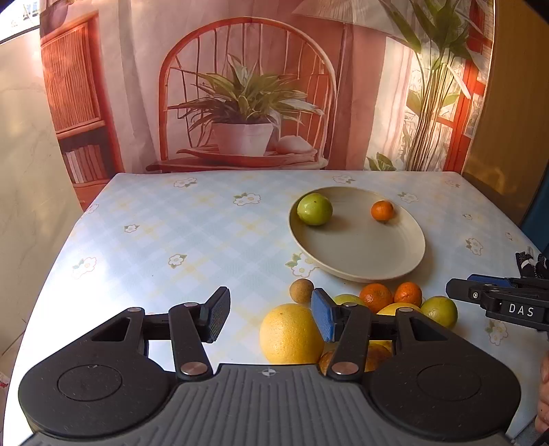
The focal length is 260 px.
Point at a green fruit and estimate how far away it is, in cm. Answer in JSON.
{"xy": [315, 209], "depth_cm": 33.9}
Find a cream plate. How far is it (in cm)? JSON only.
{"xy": [357, 248], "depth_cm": 33.0}
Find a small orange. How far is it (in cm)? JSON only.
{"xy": [408, 293], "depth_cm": 23.2}
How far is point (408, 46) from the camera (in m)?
0.429
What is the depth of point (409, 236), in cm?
33.8
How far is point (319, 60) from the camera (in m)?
0.461
